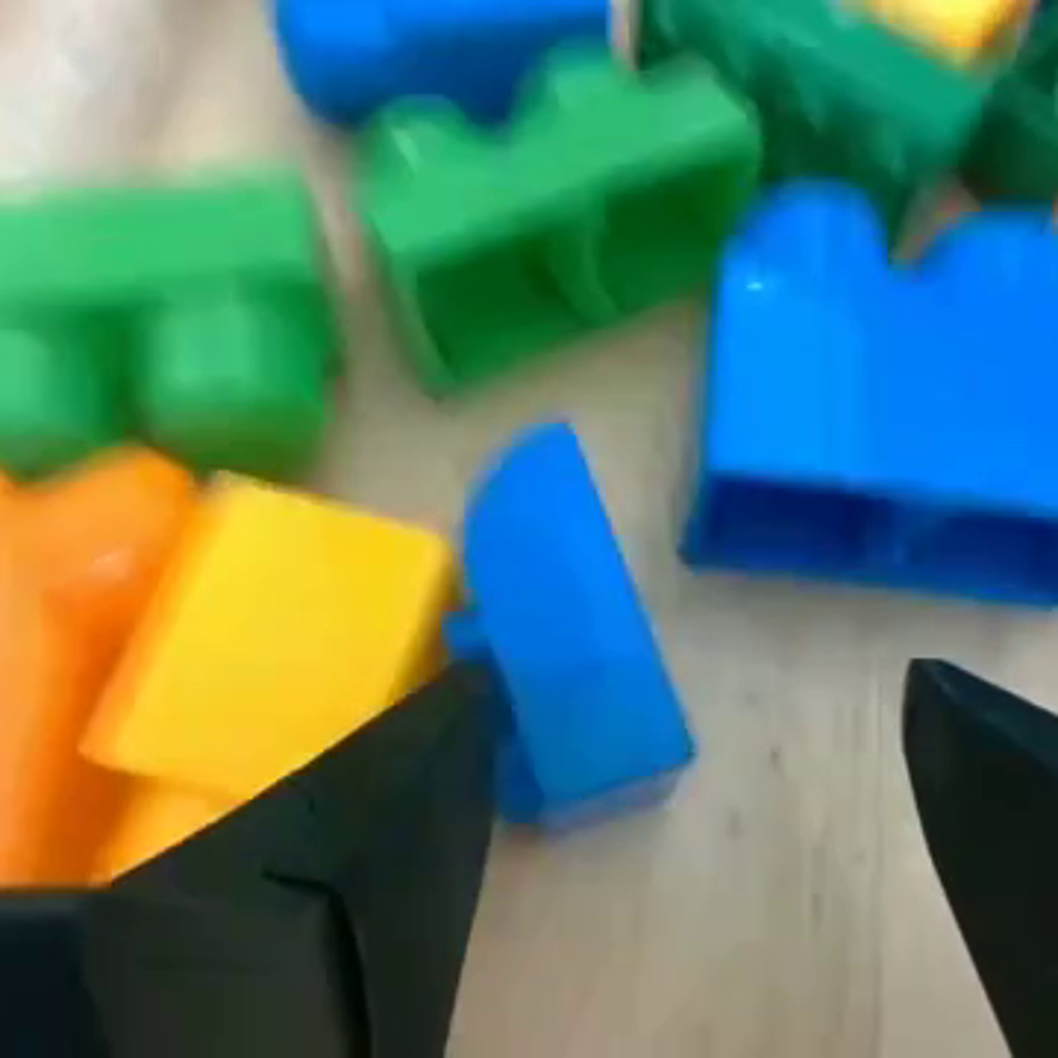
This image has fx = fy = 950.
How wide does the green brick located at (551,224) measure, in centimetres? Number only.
4.0
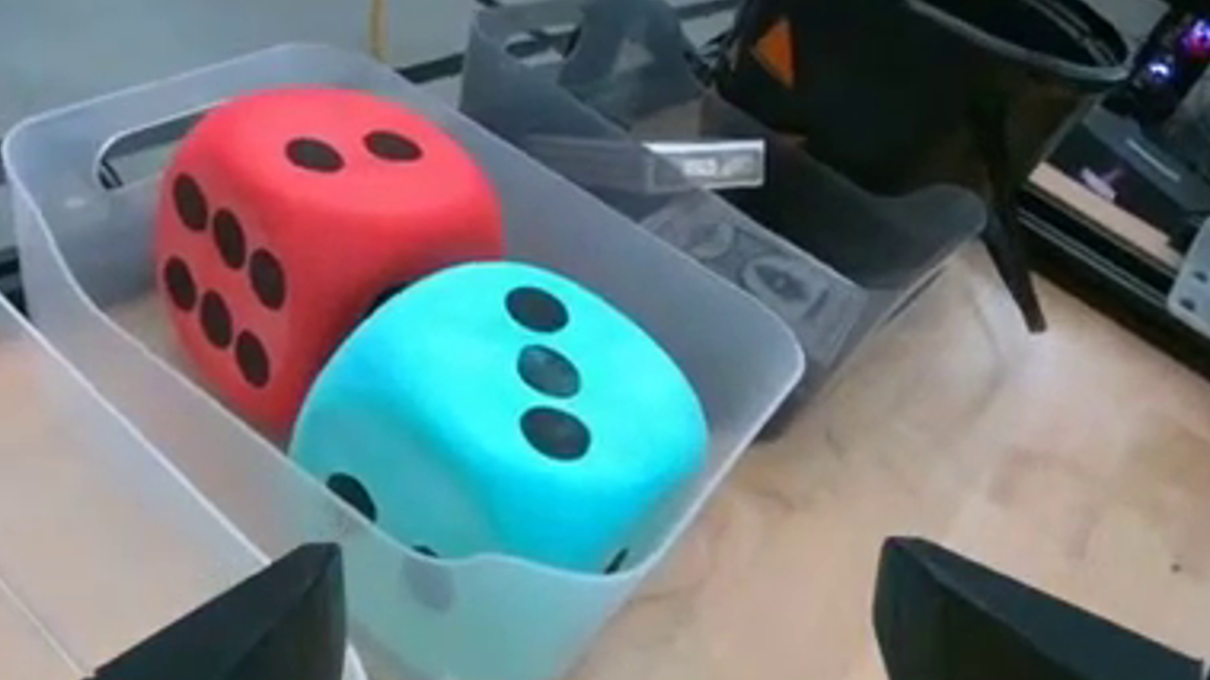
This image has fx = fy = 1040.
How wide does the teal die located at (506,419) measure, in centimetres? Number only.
8.4
